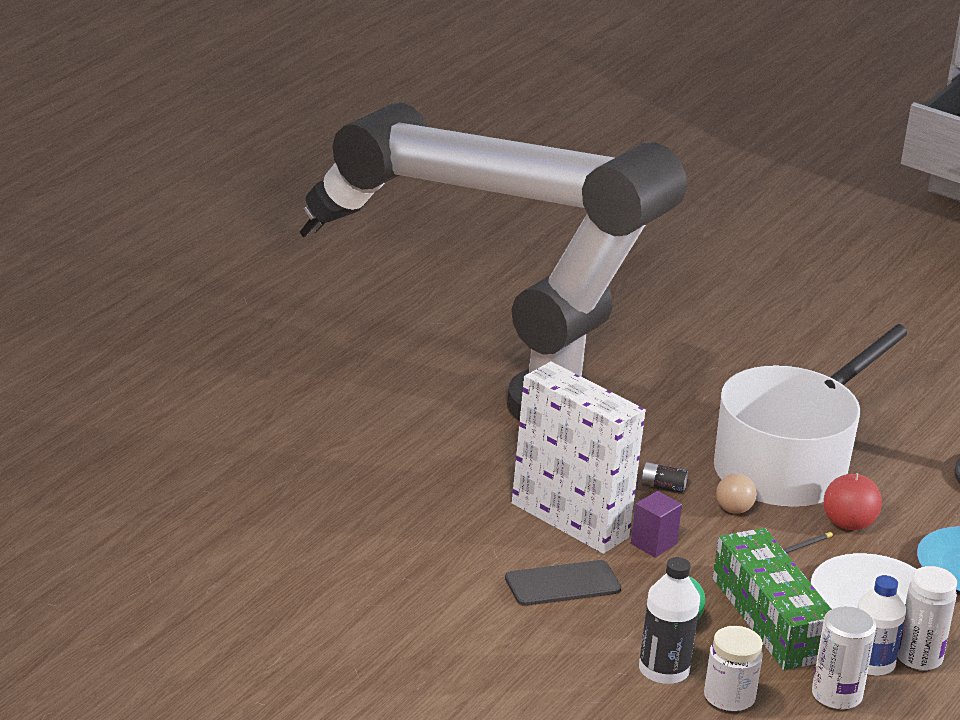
Query: How far away does the battery at x=664, y=477 sit from the point where this was shot?
(A) 11.20 m (B) 6.58 m (C) 3.86 m (D) 19.07 m
Result: (C)
Query: So how far away from us is the ball at x=736, y=493 in this picture?
(A) 2.05 m (B) 1.10 m (C) 0.59 m (D) 3.81 m
Result: (D)
Query: More than 7.3 m between the camera and the box at x=577, y=456?
(A) Yes (B) No
Result: (B)
